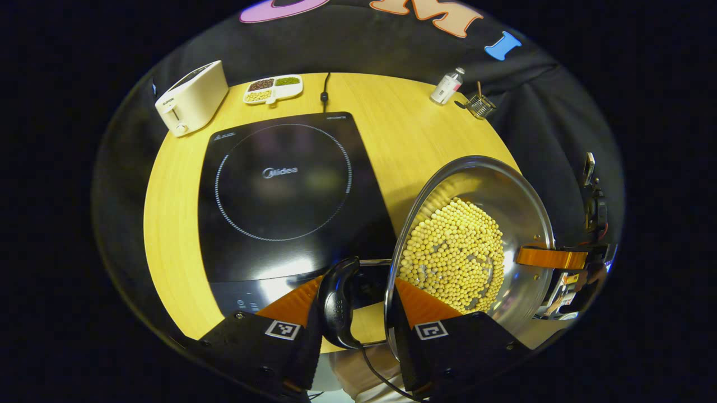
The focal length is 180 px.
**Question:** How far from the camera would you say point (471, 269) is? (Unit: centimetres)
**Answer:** 17.7 cm from the camera.

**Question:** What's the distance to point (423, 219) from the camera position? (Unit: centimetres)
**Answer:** 17.7 cm.

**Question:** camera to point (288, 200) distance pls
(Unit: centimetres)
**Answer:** 17.1 cm, roughly.

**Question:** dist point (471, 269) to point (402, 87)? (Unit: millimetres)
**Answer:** approx 391 mm

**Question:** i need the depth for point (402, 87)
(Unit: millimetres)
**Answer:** Its depth is about 287 mm.

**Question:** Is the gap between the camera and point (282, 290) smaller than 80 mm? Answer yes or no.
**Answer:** No.

